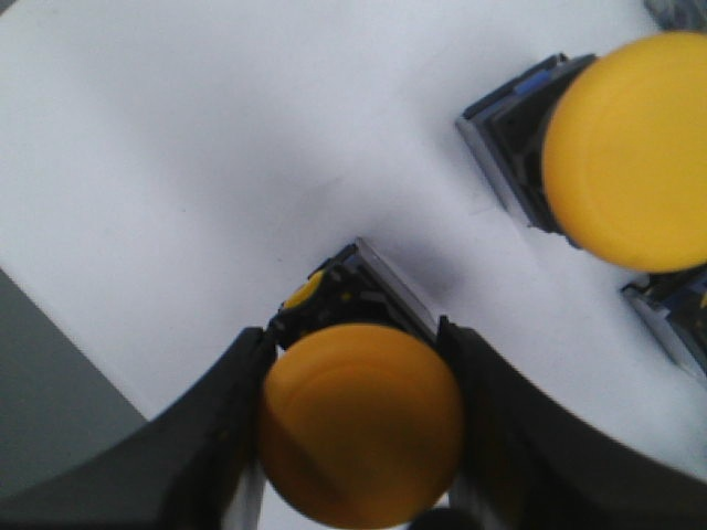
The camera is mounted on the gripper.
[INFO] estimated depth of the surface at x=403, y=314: 12.9 centimetres
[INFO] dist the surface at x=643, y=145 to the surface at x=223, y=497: 8.2 centimetres
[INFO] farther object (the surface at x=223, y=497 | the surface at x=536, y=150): the surface at x=536, y=150
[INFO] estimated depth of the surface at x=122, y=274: 16.6 centimetres
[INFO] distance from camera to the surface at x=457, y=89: 15.6 centimetres
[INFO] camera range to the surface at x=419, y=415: 9.5 centimetres
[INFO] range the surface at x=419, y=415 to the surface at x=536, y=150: 5.7 centimetres
